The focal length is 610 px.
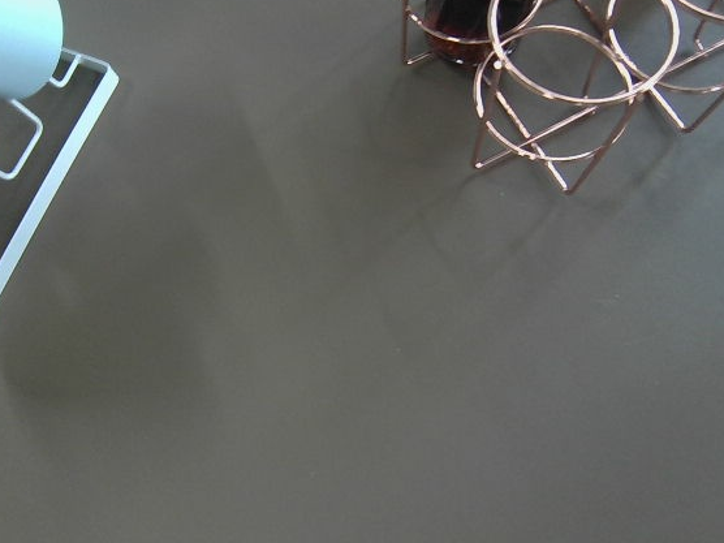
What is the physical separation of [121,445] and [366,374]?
0.150m

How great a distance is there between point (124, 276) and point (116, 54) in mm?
166

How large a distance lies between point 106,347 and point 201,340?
0.059 metres

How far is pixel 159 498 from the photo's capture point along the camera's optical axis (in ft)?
1.134

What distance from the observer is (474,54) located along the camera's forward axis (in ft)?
1.274

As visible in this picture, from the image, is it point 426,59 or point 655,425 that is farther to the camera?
point 426,59

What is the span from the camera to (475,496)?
1.109 feet

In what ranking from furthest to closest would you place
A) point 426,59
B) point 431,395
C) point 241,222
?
1. point 426,59
2. point 241,222
3. point 431,395

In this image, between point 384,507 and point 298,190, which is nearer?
point 384,507

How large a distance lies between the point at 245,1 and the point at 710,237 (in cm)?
35.1

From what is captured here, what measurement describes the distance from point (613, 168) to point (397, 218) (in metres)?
0.142

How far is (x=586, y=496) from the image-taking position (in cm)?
33.5

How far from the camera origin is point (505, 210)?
386 millimetres

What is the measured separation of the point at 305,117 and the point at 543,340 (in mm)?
212

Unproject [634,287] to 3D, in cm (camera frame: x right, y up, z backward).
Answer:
(16.6, -1.0, -36.8)

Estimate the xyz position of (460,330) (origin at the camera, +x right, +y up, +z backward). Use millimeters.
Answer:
(59, -35, -365)

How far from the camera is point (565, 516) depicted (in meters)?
0.333

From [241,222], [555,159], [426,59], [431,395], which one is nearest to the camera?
[555,159]

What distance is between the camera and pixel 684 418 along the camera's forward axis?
0.345 metres

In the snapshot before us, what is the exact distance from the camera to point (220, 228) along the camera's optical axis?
0.391 metres

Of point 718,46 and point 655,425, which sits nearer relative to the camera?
point 655,425

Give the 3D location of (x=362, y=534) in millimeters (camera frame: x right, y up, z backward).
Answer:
(0, -147, -335)

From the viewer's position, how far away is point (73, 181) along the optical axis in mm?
406
